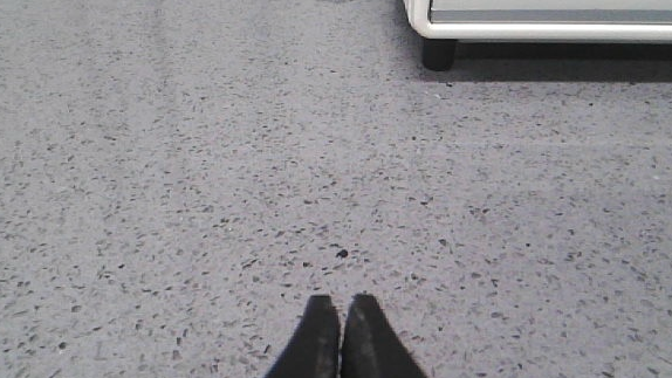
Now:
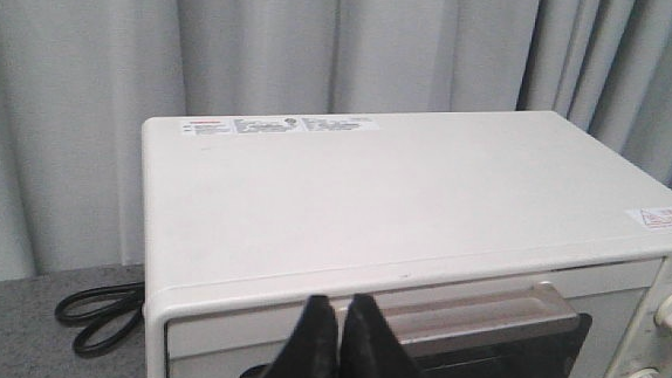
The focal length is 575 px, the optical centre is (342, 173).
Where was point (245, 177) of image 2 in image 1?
out of view
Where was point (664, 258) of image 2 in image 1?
out of view
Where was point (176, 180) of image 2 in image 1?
out of view
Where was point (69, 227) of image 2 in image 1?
out of view
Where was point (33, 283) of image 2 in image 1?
out of view
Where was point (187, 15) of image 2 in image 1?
out of view
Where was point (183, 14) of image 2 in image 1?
out of view
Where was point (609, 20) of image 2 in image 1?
out of view
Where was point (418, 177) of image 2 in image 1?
out of view
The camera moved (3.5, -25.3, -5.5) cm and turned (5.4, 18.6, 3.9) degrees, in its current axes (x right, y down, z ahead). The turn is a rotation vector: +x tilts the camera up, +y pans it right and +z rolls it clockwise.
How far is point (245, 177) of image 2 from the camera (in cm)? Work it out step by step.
In image 1: out of view, so can't triangulate
Depth ≈ 35.7 cm
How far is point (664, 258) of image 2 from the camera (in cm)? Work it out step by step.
In image 1: out of view, so can't triangulate
Depth ≈ 32.9 cm
